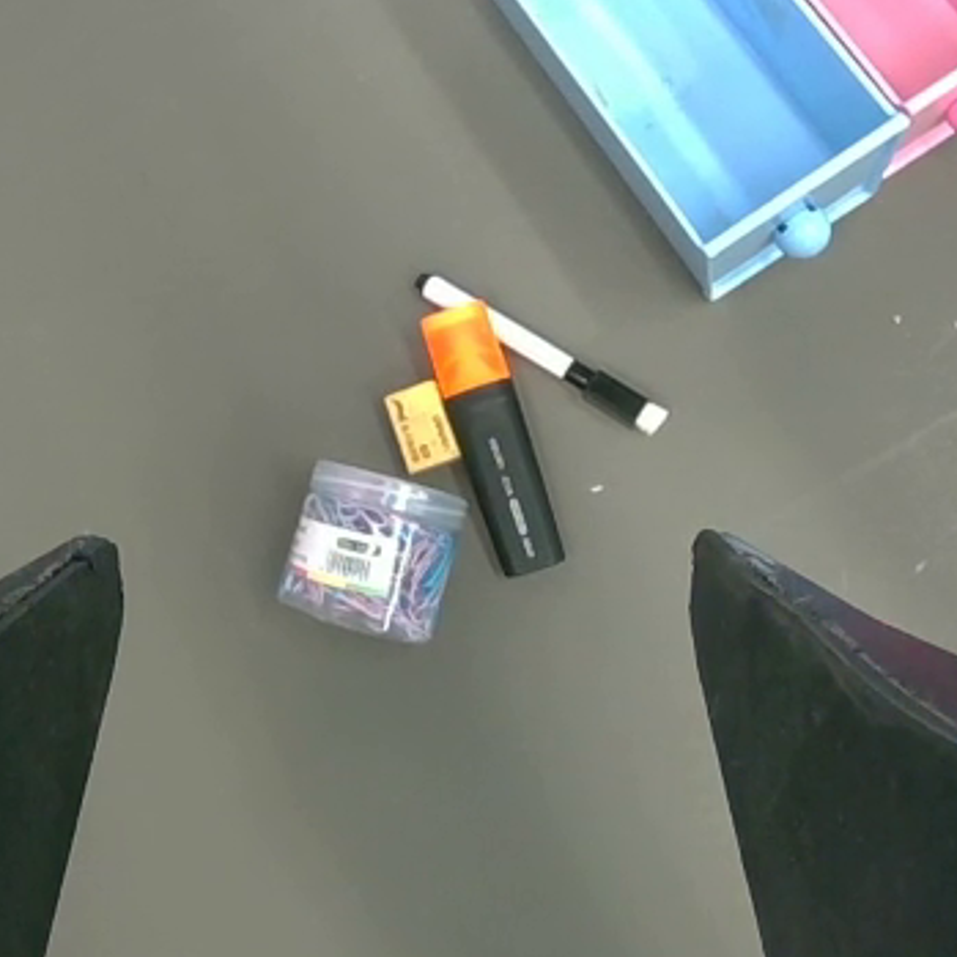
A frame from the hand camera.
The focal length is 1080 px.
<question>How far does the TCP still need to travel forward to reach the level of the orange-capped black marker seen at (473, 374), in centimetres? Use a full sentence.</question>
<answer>Ignoring sideways offset, the orange-capped black marker seen at (473, 374) is ahead of the fingertips along the gripper's pointing direction by 19.7 cm.</answer>
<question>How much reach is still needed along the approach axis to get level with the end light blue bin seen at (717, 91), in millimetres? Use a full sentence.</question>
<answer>Along the tool axis, the end light blue bin seen at (717, 91) sits beyond the tool tip by 295 mm.</answer>
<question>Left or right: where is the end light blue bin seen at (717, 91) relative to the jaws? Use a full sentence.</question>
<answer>For alignment with the end light blue bin seen at (717, 91), the direction of travel is right.</answer>
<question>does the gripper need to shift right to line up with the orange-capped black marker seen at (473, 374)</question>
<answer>yes</answer>
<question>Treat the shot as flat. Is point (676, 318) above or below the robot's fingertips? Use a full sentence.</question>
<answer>In the shot, point (676, 318) is above the robot's fingertips.</answer>
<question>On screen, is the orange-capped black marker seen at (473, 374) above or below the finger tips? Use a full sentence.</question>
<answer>In the photo, the orange-capped black marker seen at (473, 374) is above the finger tips.</answer>
